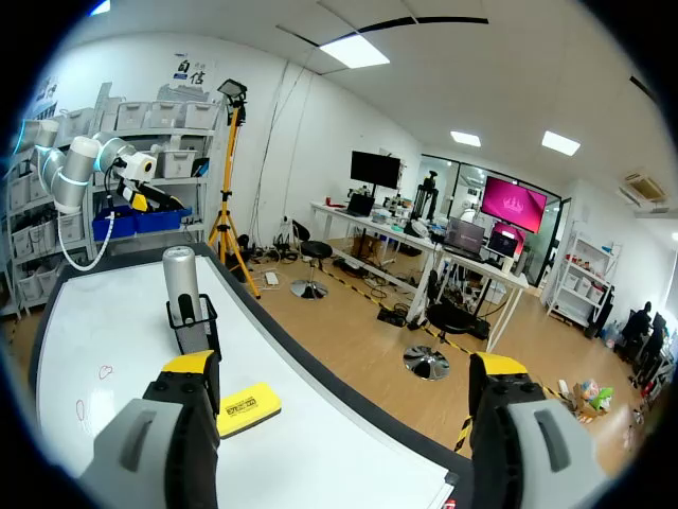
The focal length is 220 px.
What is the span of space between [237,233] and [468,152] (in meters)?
5.337

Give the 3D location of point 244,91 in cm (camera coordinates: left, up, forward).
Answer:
(77.6, 129.7, 123.5)

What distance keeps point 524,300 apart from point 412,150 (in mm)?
4262

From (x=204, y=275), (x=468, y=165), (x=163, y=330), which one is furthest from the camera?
(x=468, y=165)

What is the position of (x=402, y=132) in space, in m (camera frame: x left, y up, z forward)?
(-1.310, 2.903, 4.377)

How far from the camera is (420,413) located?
1.030 m

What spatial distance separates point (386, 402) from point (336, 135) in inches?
136.72

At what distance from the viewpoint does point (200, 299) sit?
0.319 meters

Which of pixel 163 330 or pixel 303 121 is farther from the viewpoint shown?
pixel 303 121

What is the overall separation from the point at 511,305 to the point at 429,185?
8.558ft

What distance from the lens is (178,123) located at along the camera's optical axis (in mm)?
1213

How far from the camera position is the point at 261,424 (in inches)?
9.04

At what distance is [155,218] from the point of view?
1.285 meters

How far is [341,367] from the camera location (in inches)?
52.51

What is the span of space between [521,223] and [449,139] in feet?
12.003

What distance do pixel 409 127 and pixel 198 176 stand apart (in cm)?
440.9

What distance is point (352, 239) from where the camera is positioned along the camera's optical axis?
418.7 centimetres

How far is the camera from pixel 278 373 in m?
0.328

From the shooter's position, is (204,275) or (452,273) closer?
(204,275)

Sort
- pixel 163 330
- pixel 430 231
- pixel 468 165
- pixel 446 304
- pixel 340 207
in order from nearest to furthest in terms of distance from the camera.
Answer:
1. pixel 163 330
2. pixel 446 304
3. pixel 430 231
4. pixel 340 207
5. pixel 468 165

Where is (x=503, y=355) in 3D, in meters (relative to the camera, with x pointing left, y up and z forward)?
(-1.534, -0.925, 1.600)

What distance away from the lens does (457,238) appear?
1.757 meters

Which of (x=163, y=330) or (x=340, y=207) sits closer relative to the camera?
(x=163, y=330)
